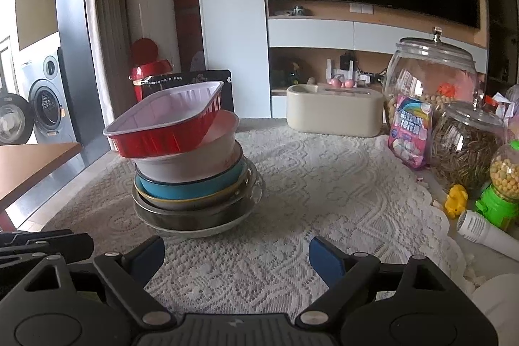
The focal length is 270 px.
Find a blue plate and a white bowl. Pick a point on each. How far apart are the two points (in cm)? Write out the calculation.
Blue plate: pixel (199, 188), depth ~ 29.1 cm
White bowl: pixel (217, 153), depth ~ 28.9 cm
Offset across the image ~ 4.3 cm
Depth offset = 29.1 - 28.9 = 0.2 cm
Distance = sqrt(offset across the image**2 + depth offset**2) = sqrt(4.3**2 + 0.2**2) = 4.3 cm
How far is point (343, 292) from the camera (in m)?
0.07
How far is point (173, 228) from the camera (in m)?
0.31
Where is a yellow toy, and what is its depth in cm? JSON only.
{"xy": [456, 203], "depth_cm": 30.8}
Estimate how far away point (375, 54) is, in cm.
174.9
